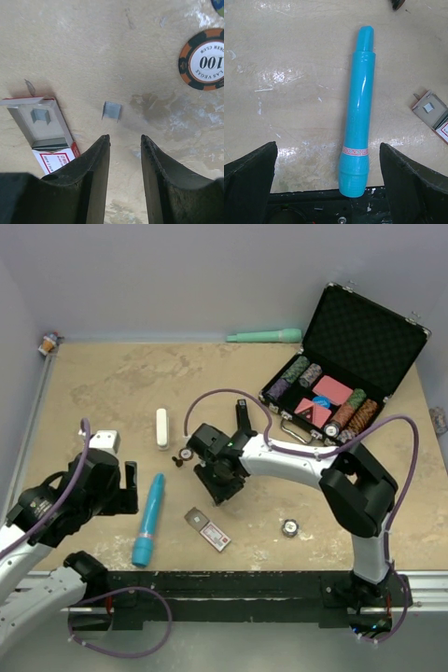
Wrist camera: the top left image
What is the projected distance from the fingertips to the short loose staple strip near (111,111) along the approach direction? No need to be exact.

3 cm

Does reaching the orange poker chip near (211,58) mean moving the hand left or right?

right

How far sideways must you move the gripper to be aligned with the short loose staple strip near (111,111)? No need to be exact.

left by 1 cm

